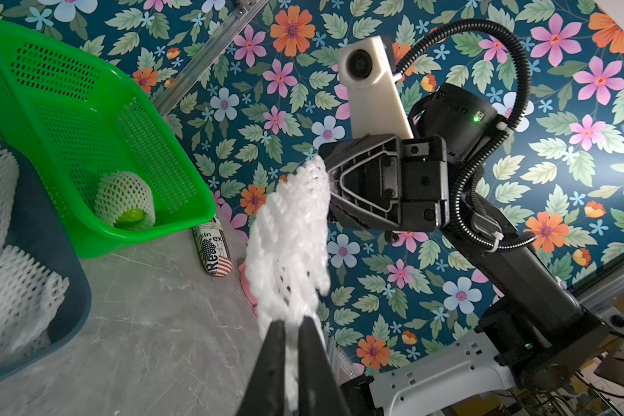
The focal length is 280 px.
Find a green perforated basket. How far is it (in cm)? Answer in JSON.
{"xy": [57, 91], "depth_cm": 52.2}
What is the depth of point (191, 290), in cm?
51.5
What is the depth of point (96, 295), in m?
0.375
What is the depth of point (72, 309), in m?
0.291
